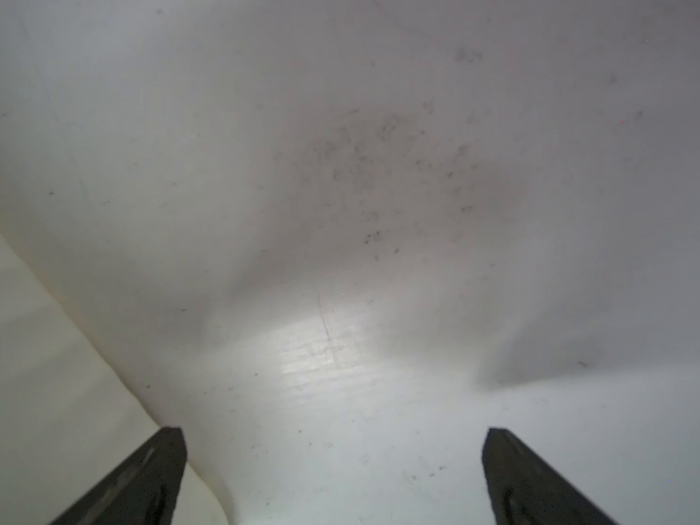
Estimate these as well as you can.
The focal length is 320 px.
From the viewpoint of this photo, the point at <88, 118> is 0.093 metres away.
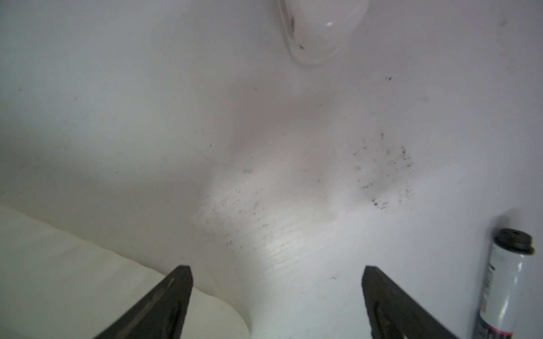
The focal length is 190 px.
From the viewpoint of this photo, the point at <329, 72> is 0.109 metres away.
